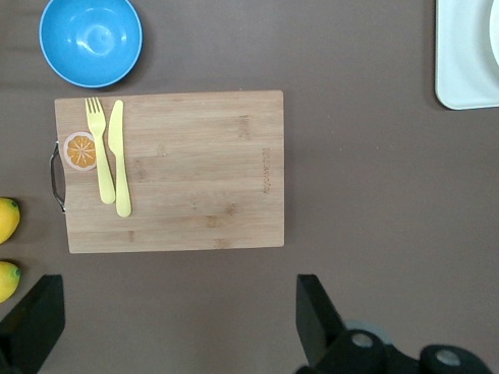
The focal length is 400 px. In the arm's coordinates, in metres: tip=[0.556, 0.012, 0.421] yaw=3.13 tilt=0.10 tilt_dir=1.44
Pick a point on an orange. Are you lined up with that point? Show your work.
Orange: pixel (78, 149)
Where the gripper would land: (201, 124)
Gap right in the image ≈ -0.180 m
Gap up in the image ≈ -0.032 m
Image right, in the arm's axes = (cos(yaw), sin(yaw)) = (cos(3.13), sin(3.13)) = (-1.000, 0.012)
Image up, in the arm's axes = (-sin(yaw), cos(yaw)) = (-0.012, -1.000)
Move = gap right · image right + gap up · image up = -0.180 · (-1.000, 0.012) + (-0.032) · (-0.012, -1.000) = (0.180, 0.030) m
New position = tip + move = (0.556, 0.012) + (0.180, 0.030) = (0.736, 0.042) m
Distance to move = √(0.180² + 0.030²) = 0.182 m
Lined up (within 0.02 m)? 0.182 ≥ 0.02, so no
